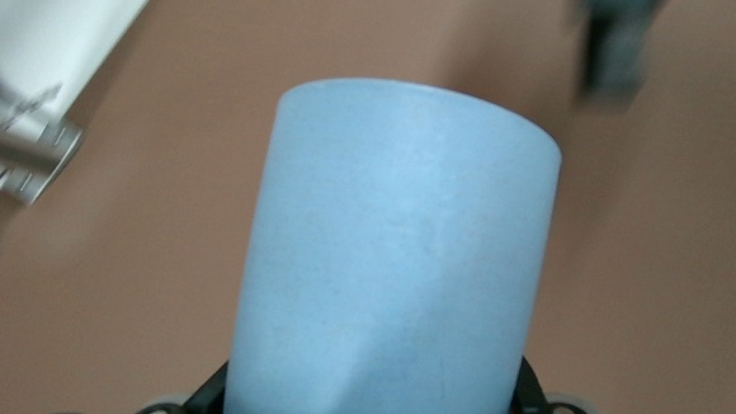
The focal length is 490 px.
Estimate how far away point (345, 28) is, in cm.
53.0
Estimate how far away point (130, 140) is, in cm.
52.2
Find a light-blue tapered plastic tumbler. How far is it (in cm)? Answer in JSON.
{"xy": [404, 207], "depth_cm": 10.2}
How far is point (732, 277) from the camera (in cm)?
45.5
